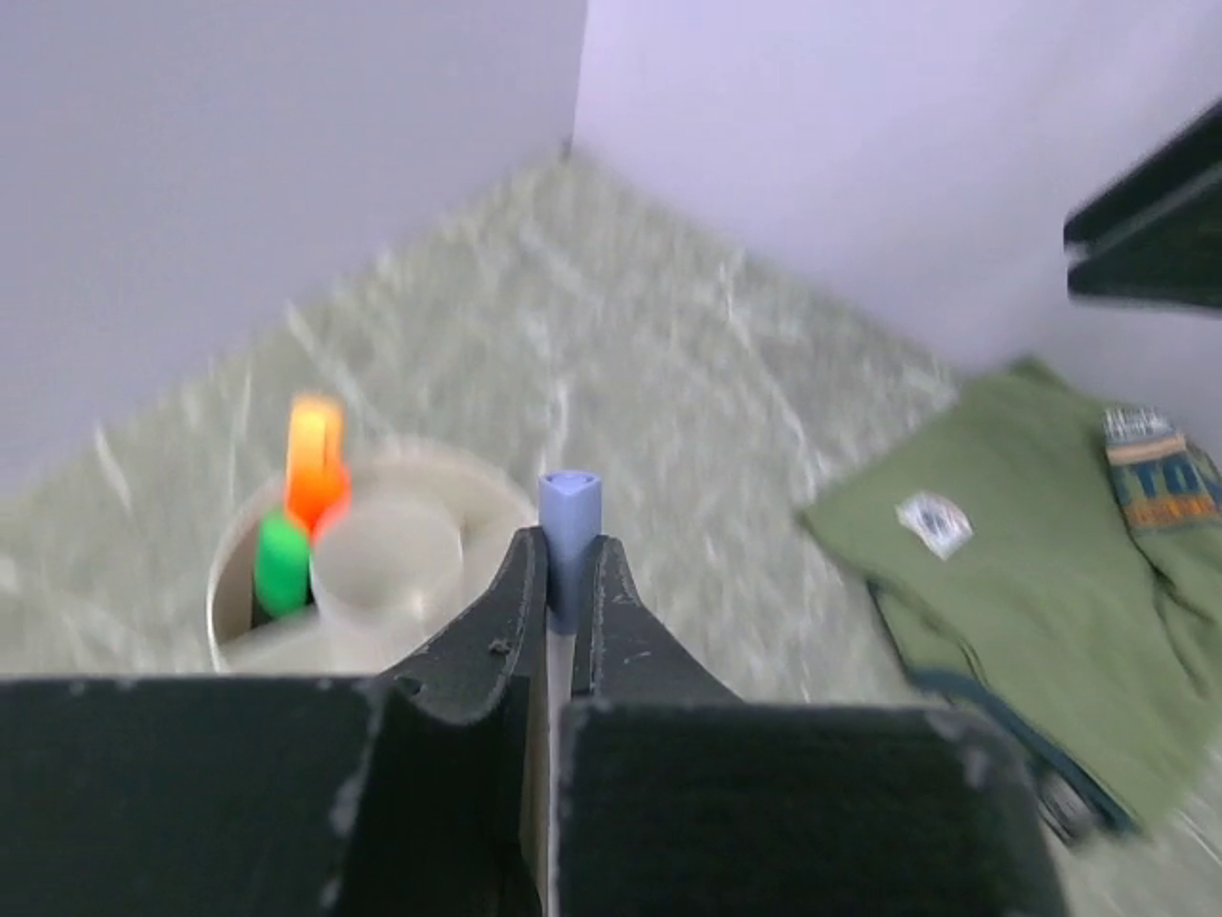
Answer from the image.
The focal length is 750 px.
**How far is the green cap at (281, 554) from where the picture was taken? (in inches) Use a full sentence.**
Along the camera's viewing axis, the green cap at (281, 554) is 12in out.

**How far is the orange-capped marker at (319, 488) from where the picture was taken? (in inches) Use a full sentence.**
Along the camera's viewing axis, the orange-capped marker at (319, 488) is 13in out.

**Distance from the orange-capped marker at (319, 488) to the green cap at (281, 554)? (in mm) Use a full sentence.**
distance from the green cap at (281, 554) to the orange-capped marker at (319, 488) is roughly 33mm

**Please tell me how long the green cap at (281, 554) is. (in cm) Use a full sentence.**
The overall length of the green cap at (281, 554) works out to 4cm.

